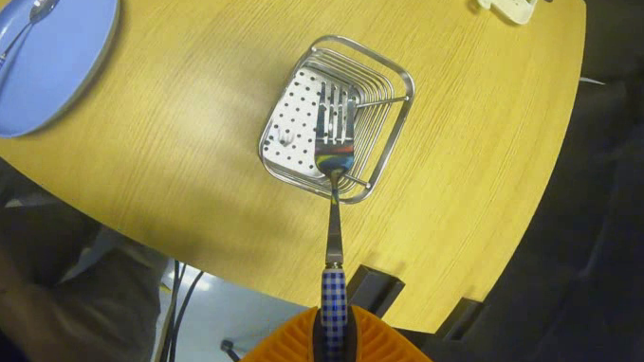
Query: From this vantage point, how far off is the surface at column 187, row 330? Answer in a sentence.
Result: The surface at column 187, row 330 has a depth from the camera of 1026 mm.
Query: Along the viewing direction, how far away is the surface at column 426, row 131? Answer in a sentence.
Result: The z-distance from the camera to the surface at column 426, row 131 is 305 mm.
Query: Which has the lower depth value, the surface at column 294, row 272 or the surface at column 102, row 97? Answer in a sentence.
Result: Between the surface at column 294, row 272 and the surface at column 102, row 97, the one more in the foreground is the surface at column 102, row 97.
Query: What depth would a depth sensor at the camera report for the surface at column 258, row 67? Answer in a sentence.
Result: Seen from the camera, the surface at column 258, row 67 lies at a depth of 259 mm.
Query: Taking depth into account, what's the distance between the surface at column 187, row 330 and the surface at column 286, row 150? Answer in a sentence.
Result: Between the surface at column 187, row 330 and the surface at column 286, row 150, the distance is 1156 mm.
